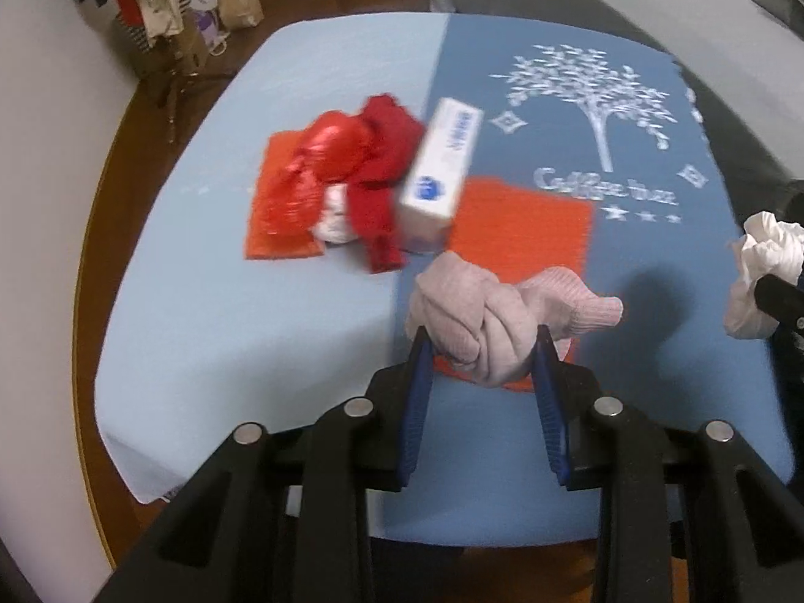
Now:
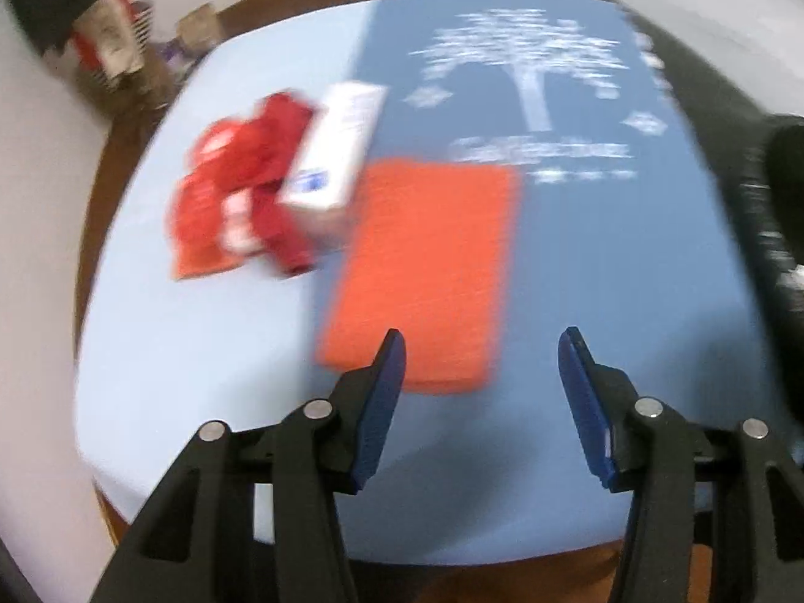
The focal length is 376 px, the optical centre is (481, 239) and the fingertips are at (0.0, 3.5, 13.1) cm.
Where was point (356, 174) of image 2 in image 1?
[461, 189]
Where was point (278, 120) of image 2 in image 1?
[380, 123]
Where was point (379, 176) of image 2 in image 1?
[475, 192]
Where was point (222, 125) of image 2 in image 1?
[328, 120]
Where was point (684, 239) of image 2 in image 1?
[716, 281]
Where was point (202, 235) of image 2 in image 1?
[297, 222]
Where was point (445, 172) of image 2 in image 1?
[534, 198]
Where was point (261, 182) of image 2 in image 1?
[360, 180]
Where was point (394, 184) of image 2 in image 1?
[488, 202]
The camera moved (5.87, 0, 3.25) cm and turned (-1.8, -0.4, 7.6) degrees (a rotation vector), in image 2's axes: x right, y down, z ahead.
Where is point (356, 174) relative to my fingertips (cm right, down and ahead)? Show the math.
In image 1: (461, 189)
Lens distortion: small
Without the rotation = (461, 189) rotated by (1.8, 0.4, -7.6) degrees = (456, 180)
Disparity in x = 456 - 356 = 100 px
Pixels from centre = 456 - 481 = -25 px
Depth = (focal length * move right - pixels from centre * move ahead) / disparity = (376 * 5.87 - (-25) * 3.25) / 100 = (2207.12 - (-81.25)) / 100 = 2288.37 / 100 = 22.9 cm
Right of the camera ≈ -8.0 cm
Down from the camera ≈ -4.2 cm
From the fingertips = (right, down, depth) - fingertips = (-8.0, -4.2, 22.9) - (0.0, 3.5, 13.1) = (-8.0, -7.7, 9.8) cm
Between the fingers? no
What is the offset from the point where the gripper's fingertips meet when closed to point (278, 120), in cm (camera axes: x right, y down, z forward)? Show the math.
In image 1: (380, 123)
Lens distortion: too large to triangulate
Estimated depth ≈ 21.3 cm
Right of the camera ≈ -13.4 cm
Down from the camera ≈ -7.8 cm
From the fingertips = (right, down, depth) - fingertips = (-13.4, -7.8, 21.3) - (0.0, 3.5, 13.1) = (-13.4, -11.3, 8.2) cm
Between the fingers? no
